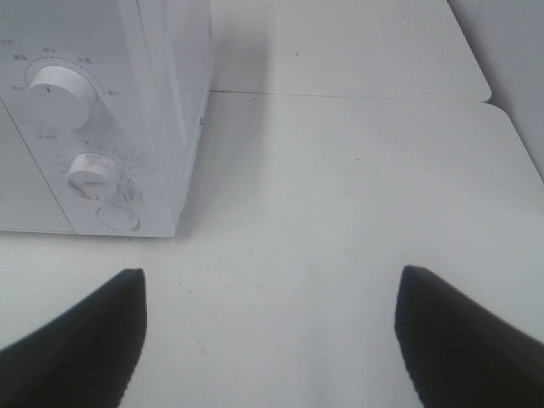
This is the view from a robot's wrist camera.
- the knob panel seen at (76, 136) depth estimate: 0.30 m.
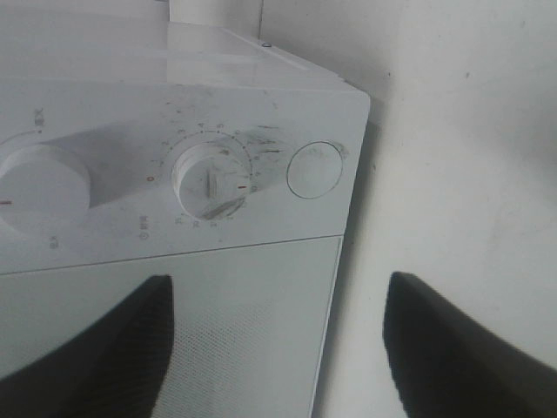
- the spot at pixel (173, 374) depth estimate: 0.27 m.
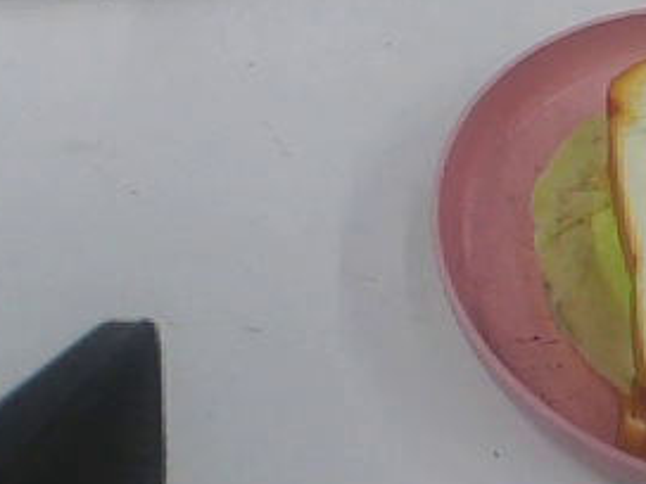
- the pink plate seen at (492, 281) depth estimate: 0.43 m.
